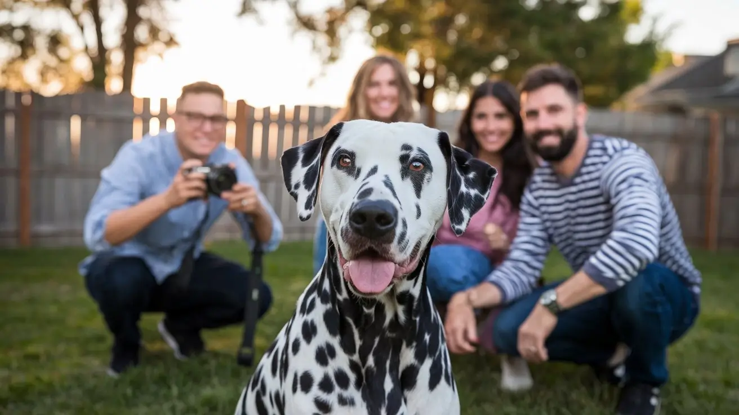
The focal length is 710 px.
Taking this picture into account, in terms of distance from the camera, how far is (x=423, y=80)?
17.8 metres

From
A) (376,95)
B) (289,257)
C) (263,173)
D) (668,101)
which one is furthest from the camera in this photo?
(668,101)

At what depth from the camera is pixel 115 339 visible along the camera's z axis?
4219 millimetres

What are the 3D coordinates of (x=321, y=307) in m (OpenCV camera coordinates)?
(-0.16, 0.33, 2.35)

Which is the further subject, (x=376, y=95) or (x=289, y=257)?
(x=289, y=257)

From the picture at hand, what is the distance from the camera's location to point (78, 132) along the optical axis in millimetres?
10078

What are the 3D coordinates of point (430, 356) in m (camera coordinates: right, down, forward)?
(0.20, 0.49, 2.36)

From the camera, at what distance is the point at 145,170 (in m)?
4.16

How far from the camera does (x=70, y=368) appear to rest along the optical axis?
4.27m

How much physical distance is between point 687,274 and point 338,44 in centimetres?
1469

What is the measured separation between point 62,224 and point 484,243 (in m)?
7.58

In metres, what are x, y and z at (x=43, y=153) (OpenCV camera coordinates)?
(-4.54, -0.75, 9.90)

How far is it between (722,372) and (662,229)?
4.18 feet

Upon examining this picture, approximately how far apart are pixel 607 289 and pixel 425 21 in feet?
46.0

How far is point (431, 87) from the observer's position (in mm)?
17938

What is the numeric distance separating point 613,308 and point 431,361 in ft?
5.04

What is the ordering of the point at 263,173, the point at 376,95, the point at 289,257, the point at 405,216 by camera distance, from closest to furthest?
the point at 405,216 < the point at 376,95 < the point at 289,257 < the point at 263,173

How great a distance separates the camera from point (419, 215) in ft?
7.20

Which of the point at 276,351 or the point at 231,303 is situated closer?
the point at 276,351

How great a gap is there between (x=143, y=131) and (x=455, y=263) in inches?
293

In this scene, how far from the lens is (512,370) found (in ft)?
12.8

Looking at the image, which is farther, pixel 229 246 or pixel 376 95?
pixel 229 246

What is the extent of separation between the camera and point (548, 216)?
151 inches
